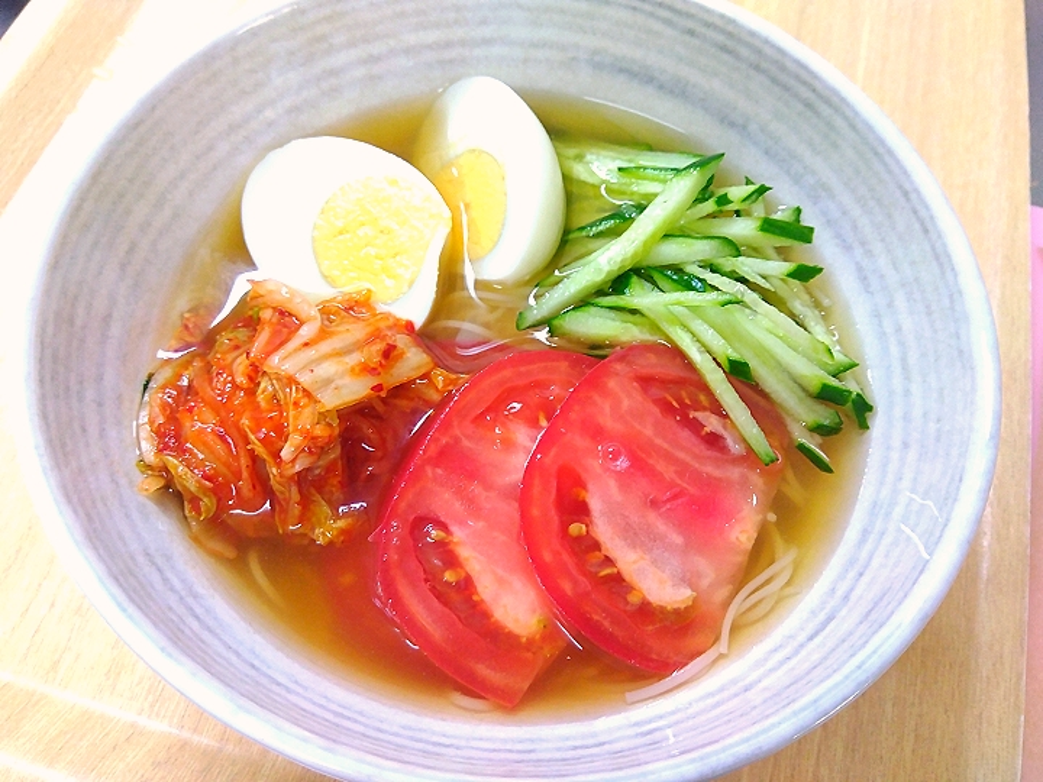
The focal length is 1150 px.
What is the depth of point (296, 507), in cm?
22.1
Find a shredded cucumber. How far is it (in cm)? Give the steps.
Pixel: (700, 287)
Endpoints: (555, 148), (868, 426)
Apparent span = sqrt((868 - 555)**2 + (426 - 148)**2) = 419 px
Real span ~ 8.6 cm
Depth = focal length * real span / apparent span = 1150 * 8.6 / 419 = 23.6 cm
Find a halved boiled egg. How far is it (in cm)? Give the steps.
Pixel: (346, 223)
Endpoints: (246, 183), (438, 259)
Apparent span = sqrt((438 - 246)**2 + (259 - 183)**2) = 206 px
Real span ~ 4.4 cm
Depth = focal length * real span / apparent span = 1150 * 4.4 / 206 = 24.6 cm
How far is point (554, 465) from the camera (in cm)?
21.1
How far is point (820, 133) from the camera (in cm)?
22.4
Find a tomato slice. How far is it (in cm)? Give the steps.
Pixel: (475, 530)
Endpoints: (458, 678), (496, 362)
Apparent span = sqrt((496 - 458)**2 + (678 - 362)**2) = 318 px
Real span ~ 6.0 cm
Depth = focal length * real span / apparent span = 1150 * 6.0 / 318 = 21.7 cm
